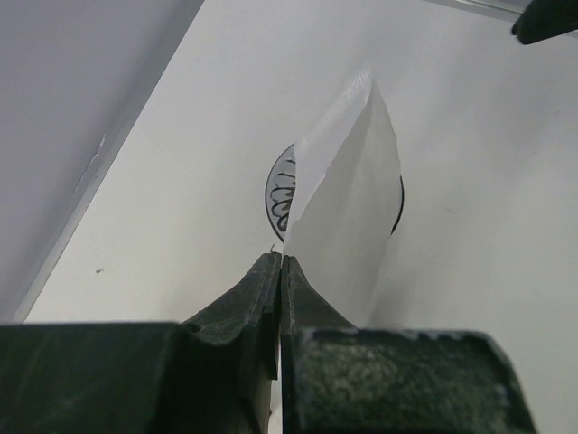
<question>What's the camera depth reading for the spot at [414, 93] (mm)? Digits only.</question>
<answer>501</answer>
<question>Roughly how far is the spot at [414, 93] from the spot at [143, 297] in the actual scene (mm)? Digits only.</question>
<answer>479</answer>
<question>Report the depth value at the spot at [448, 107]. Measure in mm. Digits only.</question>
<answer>489</answer>
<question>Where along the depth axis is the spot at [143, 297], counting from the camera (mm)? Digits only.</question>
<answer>492</answer>
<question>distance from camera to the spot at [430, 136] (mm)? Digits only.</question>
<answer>484</answer>
